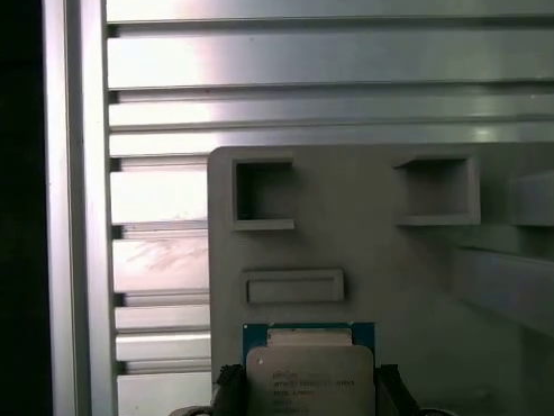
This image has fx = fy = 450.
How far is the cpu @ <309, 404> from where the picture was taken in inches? around 5.8 in
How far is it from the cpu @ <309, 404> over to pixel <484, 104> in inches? around 8.3 in
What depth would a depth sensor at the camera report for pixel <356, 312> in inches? around 10.1 in
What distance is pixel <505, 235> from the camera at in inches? around 10.2 in
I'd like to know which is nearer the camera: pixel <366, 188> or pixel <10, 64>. pixel <366, 188>
